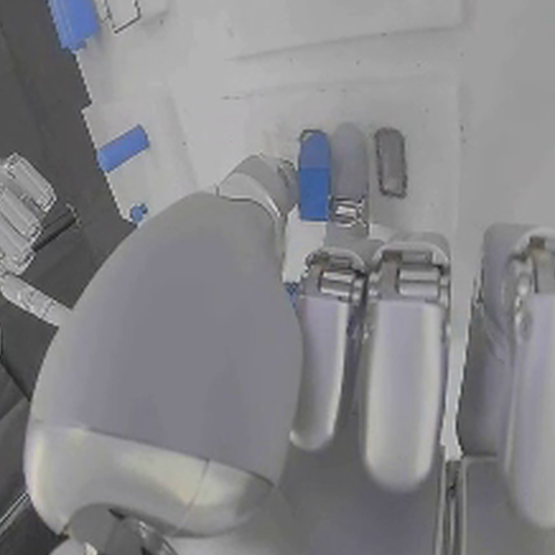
The real-world distance between point (148,113) and point (393,192) is approximately 17 cm.
The real-world distance between point (301,98) and point (95,131) is approximately 25 cm.
The real-world distance between point (543,57) and point (253,49) is approximately 12 cm.
Measured from the camera, point (95,131) is 29 cm away.
Point (148,113) appears at a camera distance of 21 cm.
By my estimate, point (301,98) is 14 cm from the camera.
Comparing how far point (543,57) and point (393,192) are from the camera, the farther is point (393,192).
